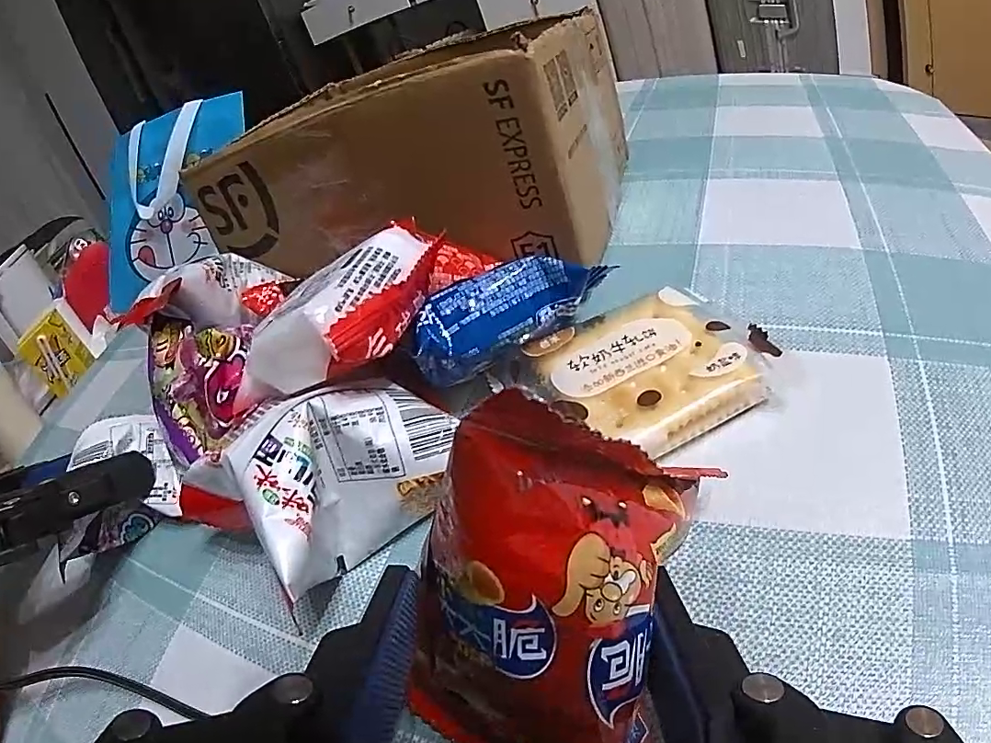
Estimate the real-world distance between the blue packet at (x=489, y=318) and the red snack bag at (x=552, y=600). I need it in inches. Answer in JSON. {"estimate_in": 4.8}
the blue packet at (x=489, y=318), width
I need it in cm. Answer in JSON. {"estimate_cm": 2.8}
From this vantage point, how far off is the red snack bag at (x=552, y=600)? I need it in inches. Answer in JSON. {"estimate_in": 3.5}
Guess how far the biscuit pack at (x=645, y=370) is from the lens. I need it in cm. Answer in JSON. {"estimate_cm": 18.6}
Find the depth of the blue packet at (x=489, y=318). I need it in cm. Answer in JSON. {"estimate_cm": 18.9}
